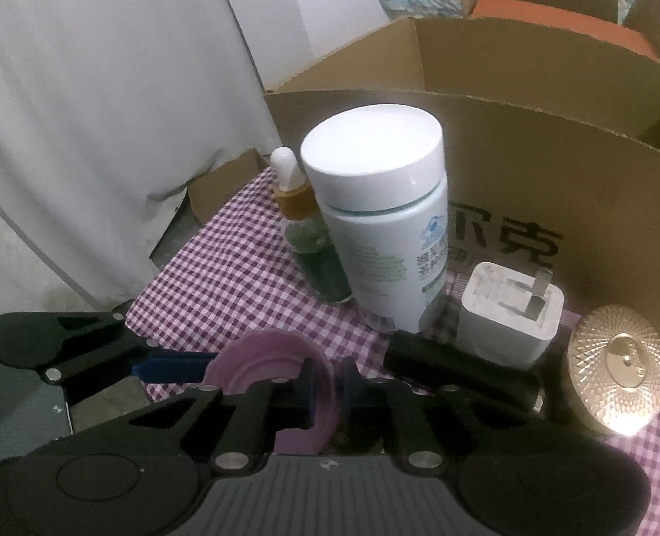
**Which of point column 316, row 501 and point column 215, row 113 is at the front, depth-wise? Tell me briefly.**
Point column 316, row 501 is closer.

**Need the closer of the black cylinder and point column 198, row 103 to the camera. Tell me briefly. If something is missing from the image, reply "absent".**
the black cylinder

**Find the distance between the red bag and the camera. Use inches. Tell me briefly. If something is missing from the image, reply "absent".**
absent

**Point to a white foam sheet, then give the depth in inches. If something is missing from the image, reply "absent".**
absent

